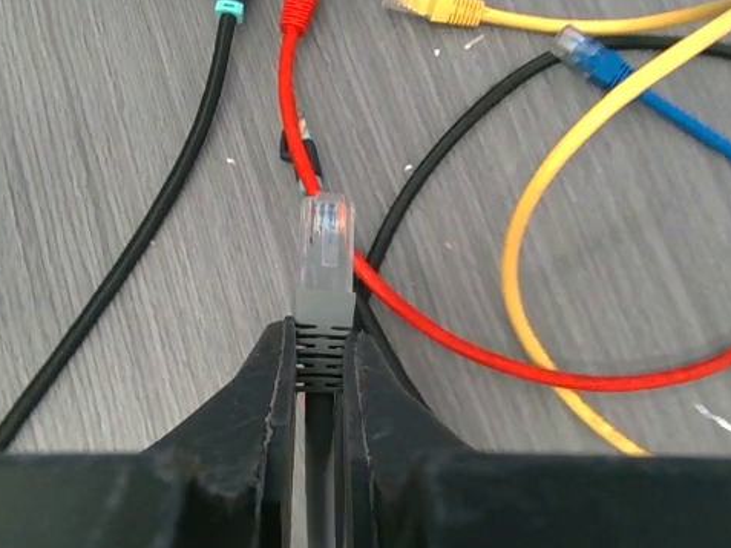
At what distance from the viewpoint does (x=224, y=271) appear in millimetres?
259

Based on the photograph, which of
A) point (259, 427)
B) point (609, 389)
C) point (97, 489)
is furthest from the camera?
point (609, 389)

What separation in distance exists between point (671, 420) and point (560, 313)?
6.0 centimetres

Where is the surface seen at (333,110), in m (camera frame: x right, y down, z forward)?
(-0.014, -0.069, 0.279)

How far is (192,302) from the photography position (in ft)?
0.836

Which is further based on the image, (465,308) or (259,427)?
(465,308)

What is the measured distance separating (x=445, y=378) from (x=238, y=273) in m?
0.091

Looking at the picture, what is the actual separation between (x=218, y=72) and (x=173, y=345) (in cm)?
11.2

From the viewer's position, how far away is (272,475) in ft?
0.229

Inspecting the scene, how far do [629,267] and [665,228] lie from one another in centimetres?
2.5

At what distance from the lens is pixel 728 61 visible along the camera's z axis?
306 mm

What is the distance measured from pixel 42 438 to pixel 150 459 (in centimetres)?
23.6

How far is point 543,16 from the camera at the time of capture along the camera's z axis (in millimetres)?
300

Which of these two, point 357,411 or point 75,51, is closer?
point 357,411

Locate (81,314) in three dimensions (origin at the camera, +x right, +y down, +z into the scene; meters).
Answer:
(-0.107, 0.015, 0.246)

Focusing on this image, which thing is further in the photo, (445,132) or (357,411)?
(445,132)

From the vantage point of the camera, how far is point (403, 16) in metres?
0.293

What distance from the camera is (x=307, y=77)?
281 millimetres

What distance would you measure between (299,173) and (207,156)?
1.62 inches

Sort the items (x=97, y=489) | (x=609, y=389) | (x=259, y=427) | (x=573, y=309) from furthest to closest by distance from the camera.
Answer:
1. (x=573, y=309)
2. (x=609, y=389)
3. (x=259, y=427)
4. (x=97, y=489)

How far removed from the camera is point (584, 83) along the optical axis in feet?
0.968

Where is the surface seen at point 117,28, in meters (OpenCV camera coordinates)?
(-0.106, -0.105, 0.277)

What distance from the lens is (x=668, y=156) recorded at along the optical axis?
0.956ft
